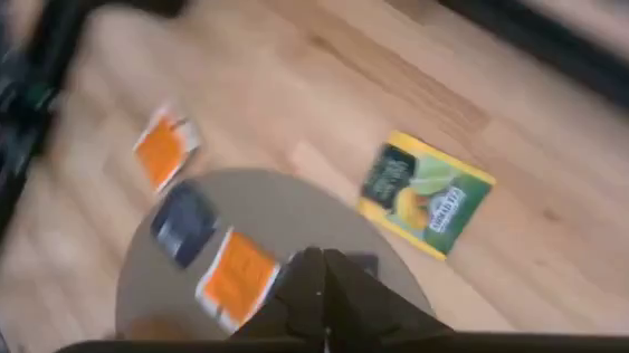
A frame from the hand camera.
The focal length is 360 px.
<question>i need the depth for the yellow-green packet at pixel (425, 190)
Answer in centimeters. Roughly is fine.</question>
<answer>About 25 cm from the camera.</answer>
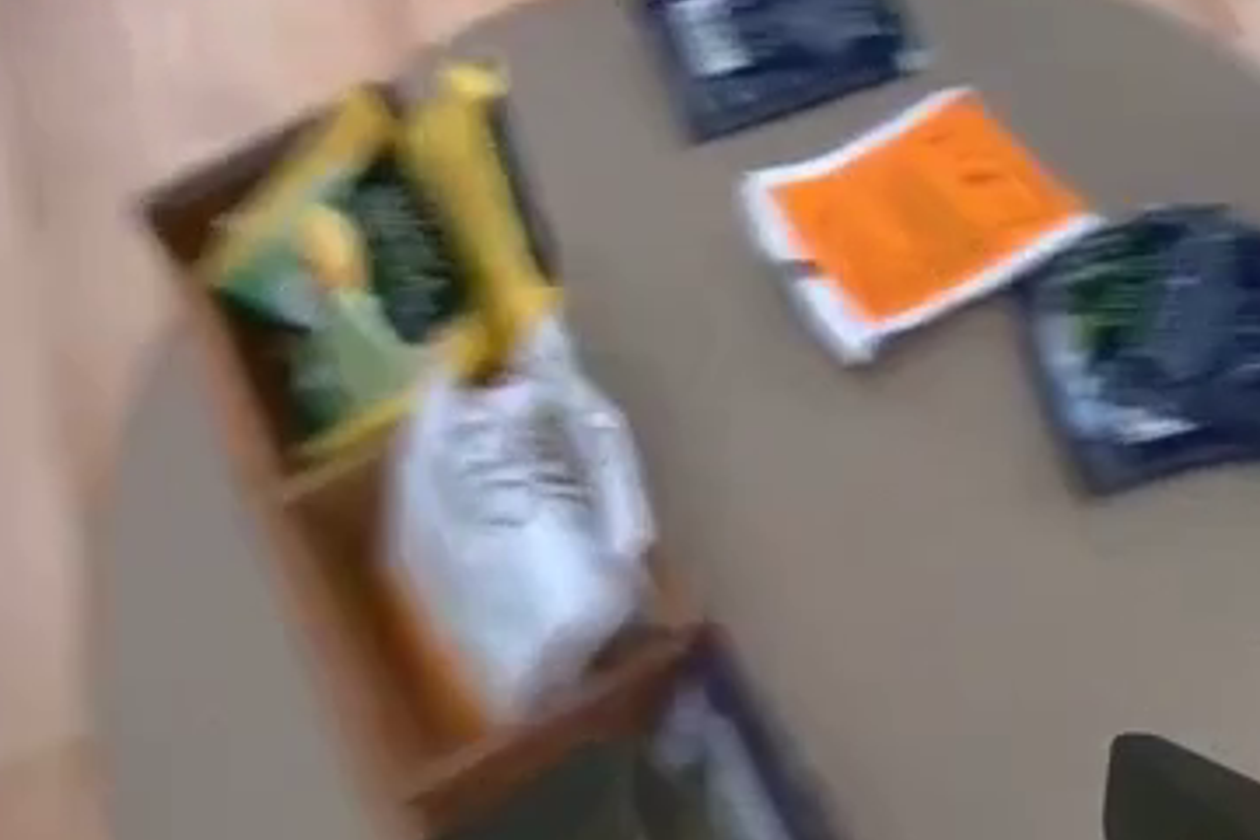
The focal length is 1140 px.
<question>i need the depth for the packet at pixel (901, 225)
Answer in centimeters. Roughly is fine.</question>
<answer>About 31 cm from the camera.</answer>
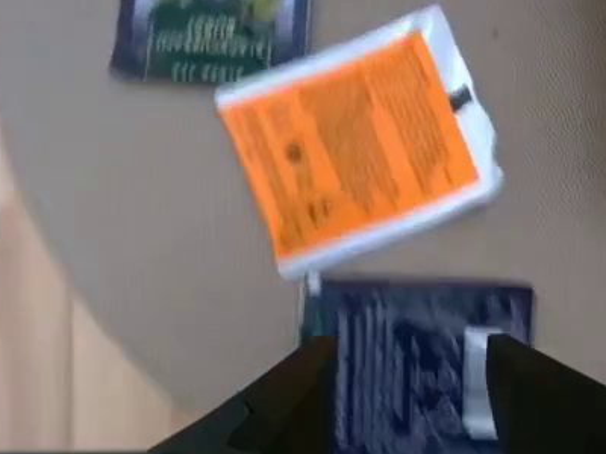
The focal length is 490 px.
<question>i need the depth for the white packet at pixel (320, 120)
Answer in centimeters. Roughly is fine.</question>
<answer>About 16 cm from the camera.</answer>
